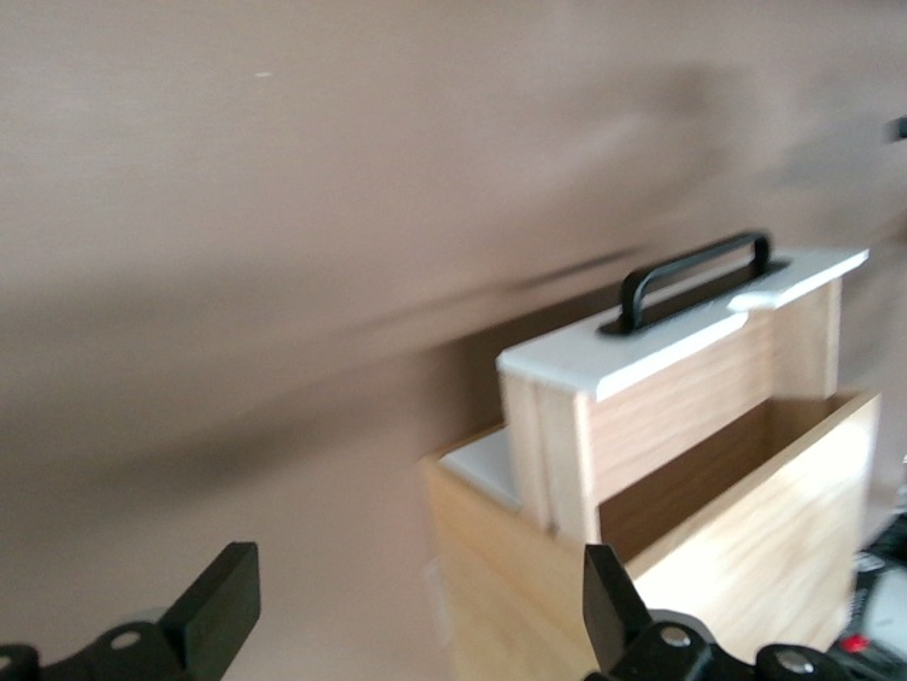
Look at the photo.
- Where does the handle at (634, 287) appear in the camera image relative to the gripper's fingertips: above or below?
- In the camera image, the handle at (634, 287) is above the gripper's fingertips.
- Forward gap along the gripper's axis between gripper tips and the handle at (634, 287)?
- The handle at (634, 287) lies ahead of the gripper tips, along the gripper axis, by 193 millimetres.
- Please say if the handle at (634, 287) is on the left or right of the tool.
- With the gripper as reference, the handle at (634, 287) sits to the right.
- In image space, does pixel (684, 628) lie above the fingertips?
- No.
